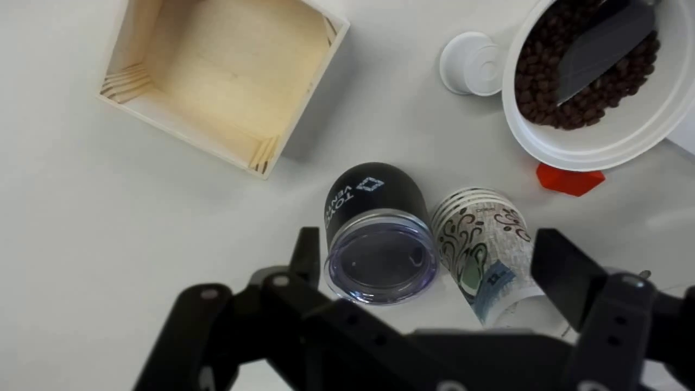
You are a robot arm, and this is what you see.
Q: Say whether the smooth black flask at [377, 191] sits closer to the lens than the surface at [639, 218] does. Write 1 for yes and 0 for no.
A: 1
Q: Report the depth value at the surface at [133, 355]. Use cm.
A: 47.4 centimetres
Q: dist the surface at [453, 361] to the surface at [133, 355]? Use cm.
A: 50.4 centimetres
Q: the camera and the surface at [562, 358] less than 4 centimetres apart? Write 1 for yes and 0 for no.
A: 0
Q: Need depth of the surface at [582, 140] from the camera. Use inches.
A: 13.3 inches
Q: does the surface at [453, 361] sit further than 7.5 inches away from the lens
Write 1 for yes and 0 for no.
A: 0
